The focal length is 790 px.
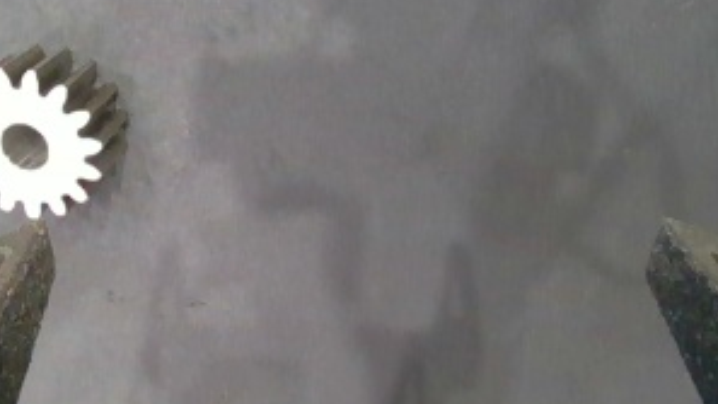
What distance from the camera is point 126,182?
277mm

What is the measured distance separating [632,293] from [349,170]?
0.365 feet

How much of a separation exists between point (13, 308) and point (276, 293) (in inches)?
7.59

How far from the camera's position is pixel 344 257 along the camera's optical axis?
28.8 cm

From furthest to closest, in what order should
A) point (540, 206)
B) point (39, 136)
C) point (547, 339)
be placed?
point (547, 339) → point (540, 206) → point (39, 136)

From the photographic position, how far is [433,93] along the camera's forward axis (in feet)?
0.86

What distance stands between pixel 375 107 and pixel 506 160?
4.7 cm

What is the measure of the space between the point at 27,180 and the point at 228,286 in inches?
3.33

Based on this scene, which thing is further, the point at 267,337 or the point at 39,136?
the point at 267,337

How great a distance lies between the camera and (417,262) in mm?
288

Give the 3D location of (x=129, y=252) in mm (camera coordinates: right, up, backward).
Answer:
(-87, -19, -289)

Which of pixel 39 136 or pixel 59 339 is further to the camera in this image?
pixel 59 339

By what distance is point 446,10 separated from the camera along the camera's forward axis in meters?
0.25

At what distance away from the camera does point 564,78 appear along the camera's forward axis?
0.26m

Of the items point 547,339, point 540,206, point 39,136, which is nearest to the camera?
point 39,136

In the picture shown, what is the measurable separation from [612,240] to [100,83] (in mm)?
184

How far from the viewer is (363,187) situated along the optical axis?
276 millimetres

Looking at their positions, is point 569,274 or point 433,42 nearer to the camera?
point 433,42

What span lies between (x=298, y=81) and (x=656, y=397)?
18.3 centimetres

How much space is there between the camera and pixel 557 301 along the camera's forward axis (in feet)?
0.96

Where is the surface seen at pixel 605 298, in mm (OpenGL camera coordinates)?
(88, -36, -291)

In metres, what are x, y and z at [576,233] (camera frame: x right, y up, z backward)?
(0.074, -0.012, -0.281)

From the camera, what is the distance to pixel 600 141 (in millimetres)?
267
